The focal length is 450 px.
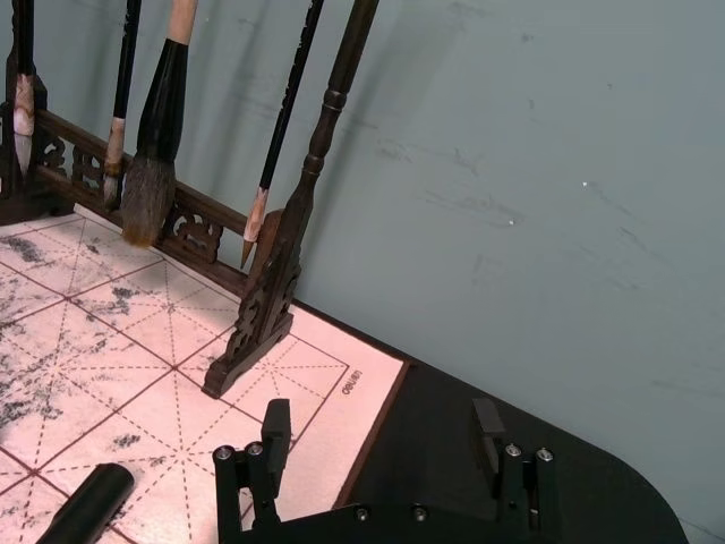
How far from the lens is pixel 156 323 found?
346 mm

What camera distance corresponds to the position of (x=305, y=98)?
390 mm

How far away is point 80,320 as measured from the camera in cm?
32.1

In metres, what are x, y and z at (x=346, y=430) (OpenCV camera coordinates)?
(-0.010, 0.114, 0.321)

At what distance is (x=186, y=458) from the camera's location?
0.260 m

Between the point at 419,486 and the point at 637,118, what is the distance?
306mm

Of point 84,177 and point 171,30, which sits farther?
point 84,177

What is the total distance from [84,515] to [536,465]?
0.652 feet

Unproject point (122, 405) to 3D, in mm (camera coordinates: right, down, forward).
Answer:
(-147, 83, 275)

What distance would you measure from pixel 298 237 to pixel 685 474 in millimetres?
409

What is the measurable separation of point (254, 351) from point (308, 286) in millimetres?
132

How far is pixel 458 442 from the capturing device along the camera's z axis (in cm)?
34.4

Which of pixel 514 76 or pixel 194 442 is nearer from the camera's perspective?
pixel 194 442

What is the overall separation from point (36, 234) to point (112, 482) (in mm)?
275

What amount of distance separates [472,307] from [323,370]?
0.483ft

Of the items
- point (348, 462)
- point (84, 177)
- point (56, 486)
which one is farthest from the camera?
point (84, 177)

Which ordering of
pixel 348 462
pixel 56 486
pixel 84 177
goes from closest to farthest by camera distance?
pixel 56 486 → pixel 348 462 → pixel 84 177

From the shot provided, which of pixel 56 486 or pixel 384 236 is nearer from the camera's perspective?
pixel 56 486

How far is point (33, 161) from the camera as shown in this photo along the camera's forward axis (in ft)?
1.184

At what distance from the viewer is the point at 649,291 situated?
0.361 m

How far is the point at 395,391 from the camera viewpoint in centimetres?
37.6

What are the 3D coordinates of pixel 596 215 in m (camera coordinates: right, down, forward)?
(0.189, -0.045, 0.354)

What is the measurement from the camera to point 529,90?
34.0 cm
